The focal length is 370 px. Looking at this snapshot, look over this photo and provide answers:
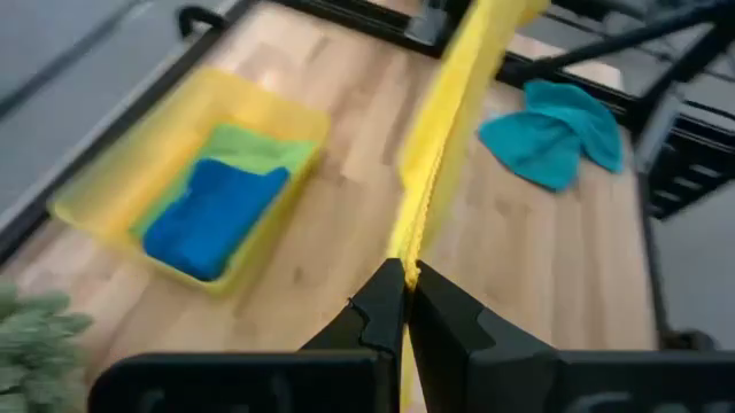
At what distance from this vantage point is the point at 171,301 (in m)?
0.38

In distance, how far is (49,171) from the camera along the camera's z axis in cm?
42.5

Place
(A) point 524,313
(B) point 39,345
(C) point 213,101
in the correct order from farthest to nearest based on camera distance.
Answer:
(C) point 213,101 → (A) point 524,313 → (B) point 39,345

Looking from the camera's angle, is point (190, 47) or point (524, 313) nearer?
point (524, 313)

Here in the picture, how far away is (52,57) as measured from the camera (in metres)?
1.62

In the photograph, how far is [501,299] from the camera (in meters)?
0.45

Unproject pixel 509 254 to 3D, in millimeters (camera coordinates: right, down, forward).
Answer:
(182, 58, 487)

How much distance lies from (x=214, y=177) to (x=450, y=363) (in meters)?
0.42

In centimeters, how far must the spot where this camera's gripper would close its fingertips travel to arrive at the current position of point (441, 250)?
37.2

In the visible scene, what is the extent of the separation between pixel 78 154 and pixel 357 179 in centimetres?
34.2

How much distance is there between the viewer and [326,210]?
472mm

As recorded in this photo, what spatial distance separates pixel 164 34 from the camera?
71.40 inches

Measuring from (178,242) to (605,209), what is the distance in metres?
0.58

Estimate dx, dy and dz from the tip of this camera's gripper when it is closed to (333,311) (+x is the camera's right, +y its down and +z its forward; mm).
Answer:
(-51, 92, 298)

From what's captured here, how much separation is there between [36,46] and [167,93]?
5.664 feet

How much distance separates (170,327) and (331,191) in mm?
239

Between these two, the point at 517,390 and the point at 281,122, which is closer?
the point at 517,390

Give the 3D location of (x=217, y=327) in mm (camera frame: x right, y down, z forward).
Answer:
(-156, 120, 377)

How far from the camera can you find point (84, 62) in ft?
5.39

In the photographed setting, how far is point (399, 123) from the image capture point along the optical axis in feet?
1.90

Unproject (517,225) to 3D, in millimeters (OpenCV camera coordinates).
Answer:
(204, 21, 515)

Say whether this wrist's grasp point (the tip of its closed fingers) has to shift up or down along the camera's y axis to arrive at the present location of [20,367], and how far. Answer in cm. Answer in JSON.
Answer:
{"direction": "down", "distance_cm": 8.4}

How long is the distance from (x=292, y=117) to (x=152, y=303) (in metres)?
0.30

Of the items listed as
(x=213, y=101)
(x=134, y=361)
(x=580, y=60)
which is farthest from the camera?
(x=580, y=60)

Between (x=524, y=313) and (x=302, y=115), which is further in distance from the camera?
(x=302, y=115)

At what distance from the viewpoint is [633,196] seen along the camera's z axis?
1.922 ft

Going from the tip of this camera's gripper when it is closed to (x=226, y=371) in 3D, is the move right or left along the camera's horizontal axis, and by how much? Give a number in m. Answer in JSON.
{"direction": "left", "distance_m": 0.024}
